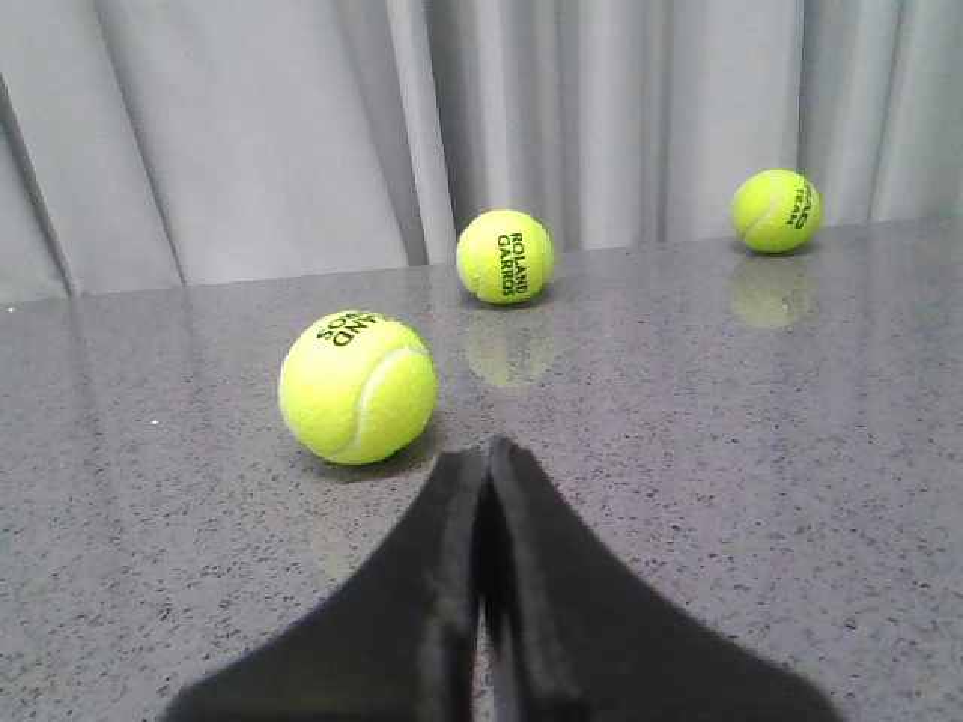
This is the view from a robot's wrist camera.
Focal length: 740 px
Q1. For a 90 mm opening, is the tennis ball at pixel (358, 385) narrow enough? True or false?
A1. True.

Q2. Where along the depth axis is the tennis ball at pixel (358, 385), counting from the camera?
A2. 303 mm.

